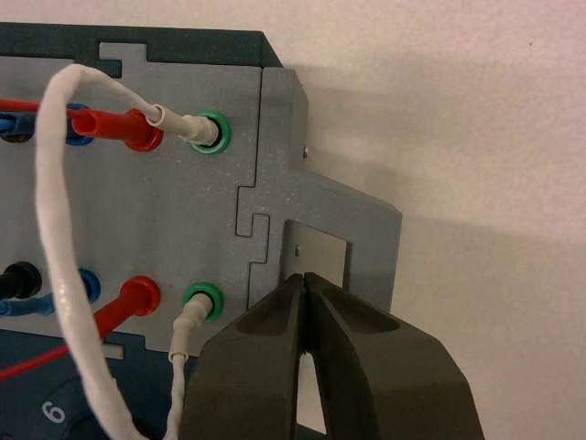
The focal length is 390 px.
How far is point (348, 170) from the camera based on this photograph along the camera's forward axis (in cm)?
20.5

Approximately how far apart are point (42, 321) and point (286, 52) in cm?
16.3

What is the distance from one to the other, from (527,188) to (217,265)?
0.162m

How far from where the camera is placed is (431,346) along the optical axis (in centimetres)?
8.0

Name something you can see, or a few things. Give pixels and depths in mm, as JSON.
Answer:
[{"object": "box handle", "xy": [327, 215], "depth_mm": 127}]

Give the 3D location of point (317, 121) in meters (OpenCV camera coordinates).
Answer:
(0.012, -0.051, 0.202)

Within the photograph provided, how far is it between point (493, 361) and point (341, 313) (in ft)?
0.531

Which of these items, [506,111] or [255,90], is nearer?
[255,90]

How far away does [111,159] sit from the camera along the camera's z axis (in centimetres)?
12.9

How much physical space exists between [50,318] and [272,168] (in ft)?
0.335

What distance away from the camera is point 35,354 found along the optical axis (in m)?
0.147

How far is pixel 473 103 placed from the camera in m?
0.194

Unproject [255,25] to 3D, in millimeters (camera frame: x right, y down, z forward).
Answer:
(-19, -99, 196)

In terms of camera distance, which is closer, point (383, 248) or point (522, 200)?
point (383, 248)

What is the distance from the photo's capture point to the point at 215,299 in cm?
13.3

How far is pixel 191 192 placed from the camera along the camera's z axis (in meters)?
0.129

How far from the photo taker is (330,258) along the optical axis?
20.6cm

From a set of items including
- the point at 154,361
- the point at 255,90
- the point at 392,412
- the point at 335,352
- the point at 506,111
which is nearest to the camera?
the point at 392,412
